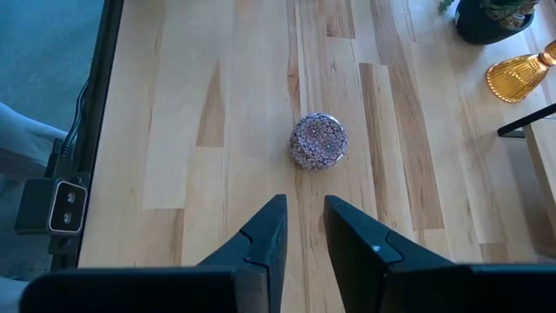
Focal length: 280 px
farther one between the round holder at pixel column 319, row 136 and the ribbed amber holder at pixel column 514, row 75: ribbed amber holder
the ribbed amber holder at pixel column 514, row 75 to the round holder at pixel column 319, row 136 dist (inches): 13
